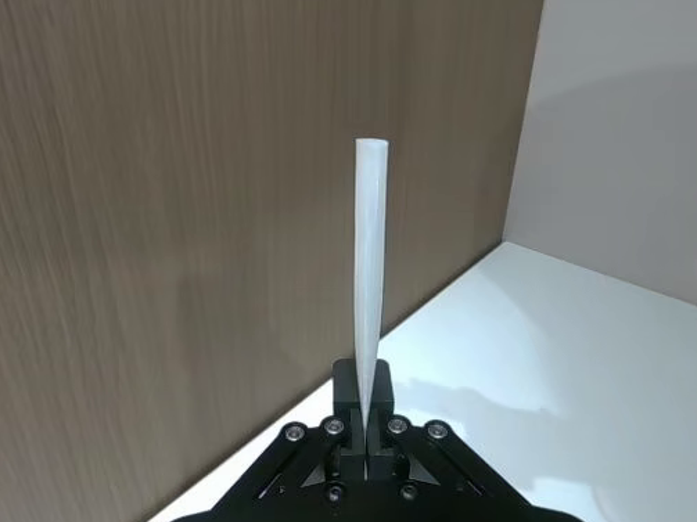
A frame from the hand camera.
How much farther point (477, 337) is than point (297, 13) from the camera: 26.5 cm.
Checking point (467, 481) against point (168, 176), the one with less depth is point (467, 481).
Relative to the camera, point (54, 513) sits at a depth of 32.2 cm.
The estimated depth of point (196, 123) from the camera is 30.6 cm.
